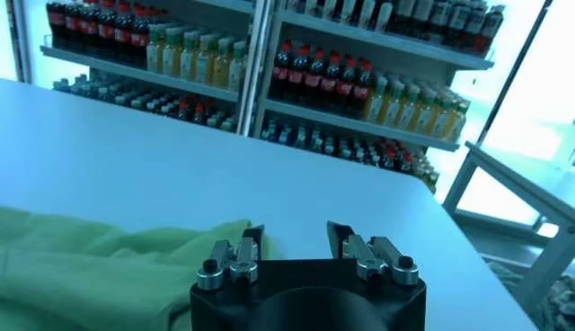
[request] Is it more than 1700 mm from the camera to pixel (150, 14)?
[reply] no
